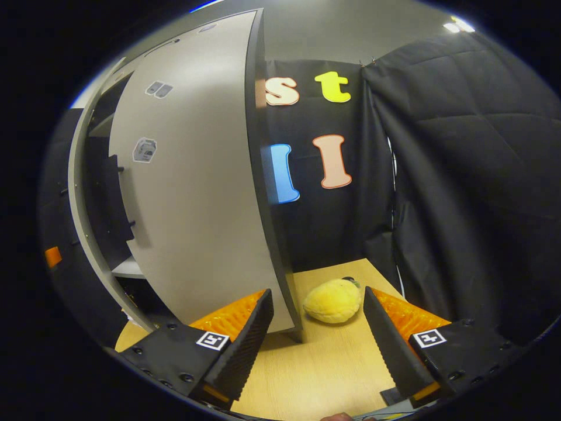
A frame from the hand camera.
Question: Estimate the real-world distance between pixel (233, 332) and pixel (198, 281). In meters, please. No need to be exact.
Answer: Around 0.24 meters

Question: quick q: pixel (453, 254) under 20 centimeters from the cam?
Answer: No

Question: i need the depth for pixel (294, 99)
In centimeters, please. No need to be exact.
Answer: Around 82 centimeters

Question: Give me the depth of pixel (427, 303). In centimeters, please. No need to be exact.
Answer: Around 62 centimeters

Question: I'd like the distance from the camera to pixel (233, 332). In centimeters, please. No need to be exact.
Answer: Around 8 centimeters

